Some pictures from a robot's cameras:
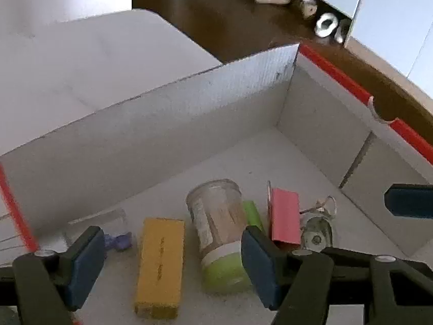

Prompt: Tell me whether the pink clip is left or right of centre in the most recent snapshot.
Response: Right.

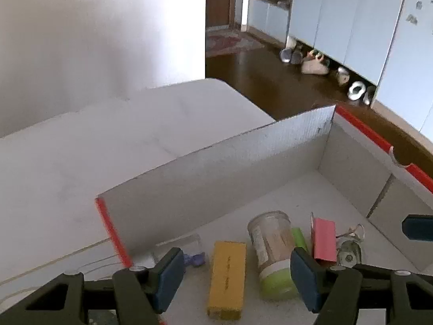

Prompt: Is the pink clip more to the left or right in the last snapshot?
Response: Right.

